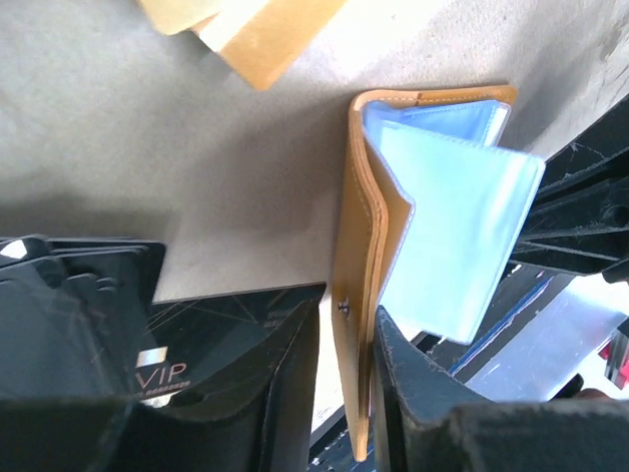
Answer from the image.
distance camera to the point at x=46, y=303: 11.6 cm
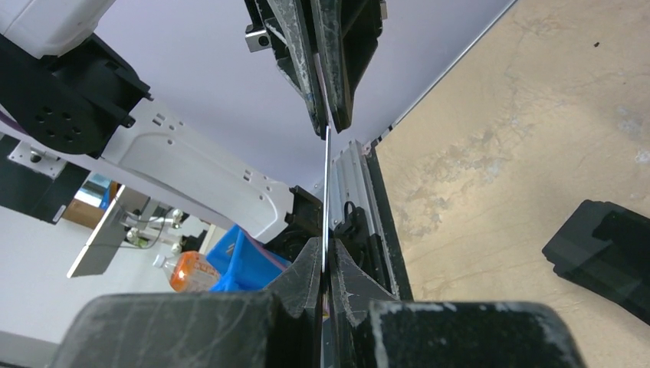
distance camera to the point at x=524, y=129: 36.0 cm
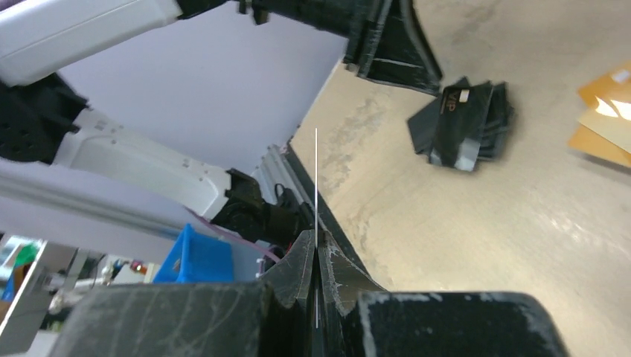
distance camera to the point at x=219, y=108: 70.3 cm
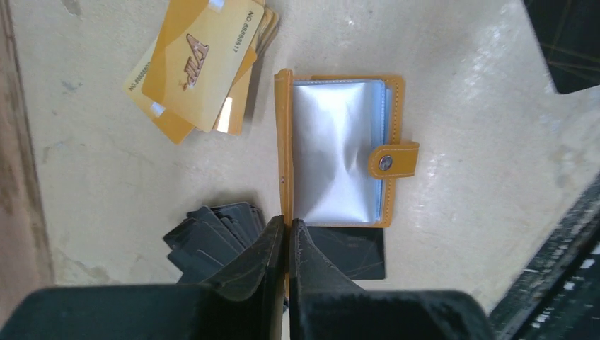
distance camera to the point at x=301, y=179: 19.6 cm
